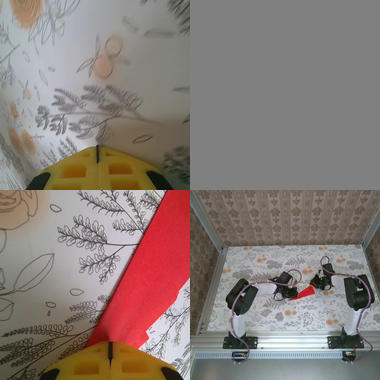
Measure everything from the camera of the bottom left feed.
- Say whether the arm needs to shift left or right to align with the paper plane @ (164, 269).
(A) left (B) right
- B
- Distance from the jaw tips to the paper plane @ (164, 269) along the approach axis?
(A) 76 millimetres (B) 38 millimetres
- B
